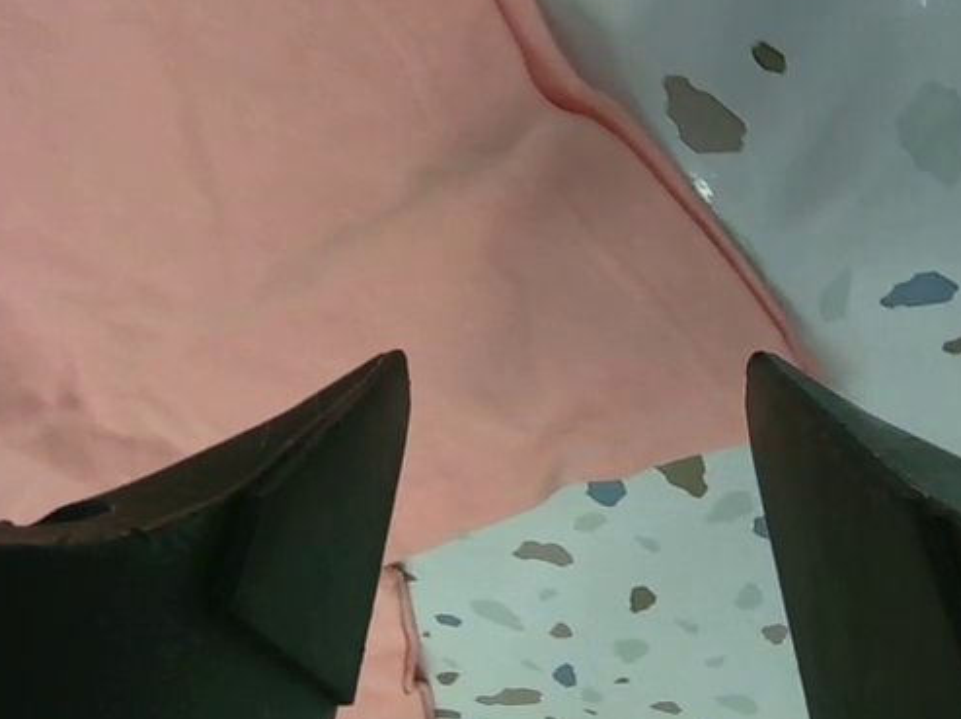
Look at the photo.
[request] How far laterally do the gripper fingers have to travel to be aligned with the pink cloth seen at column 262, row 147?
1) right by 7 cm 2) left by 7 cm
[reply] 2
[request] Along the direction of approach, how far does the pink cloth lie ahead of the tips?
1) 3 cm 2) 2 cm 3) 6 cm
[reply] 3
